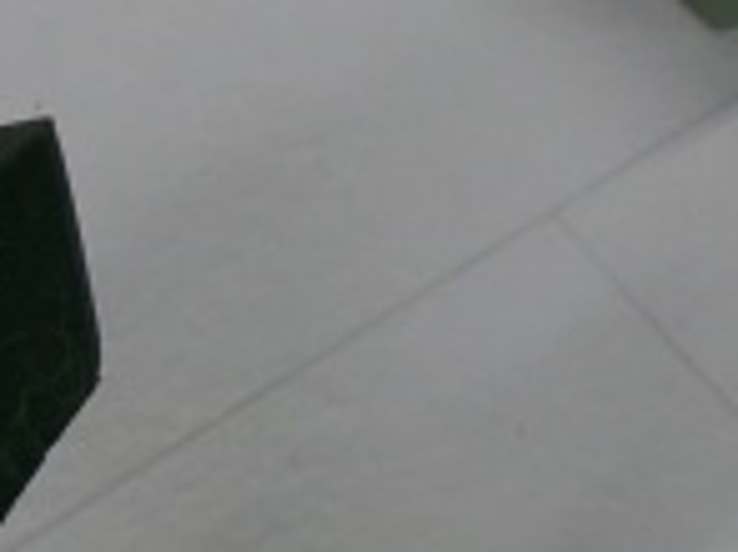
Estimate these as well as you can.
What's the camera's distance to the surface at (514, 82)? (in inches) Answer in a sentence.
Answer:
The photo places the surface at (514, 82) at a depth of 8.8 in.
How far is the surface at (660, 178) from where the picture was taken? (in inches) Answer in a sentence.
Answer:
Relative to the camera, the surface at (660, 178) sits at a depth of 8.2 in.
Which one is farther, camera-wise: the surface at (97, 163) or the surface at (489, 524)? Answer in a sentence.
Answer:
From the camera's viewpoint, the farther of the surface at (97, 163) and the surface at (489, 524) is the surface at (97, 163).
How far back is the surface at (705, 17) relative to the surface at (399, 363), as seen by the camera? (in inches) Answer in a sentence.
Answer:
The depth gap between the surface at (399, 363) and the farther surface at (705, 17) is 1.3 in.
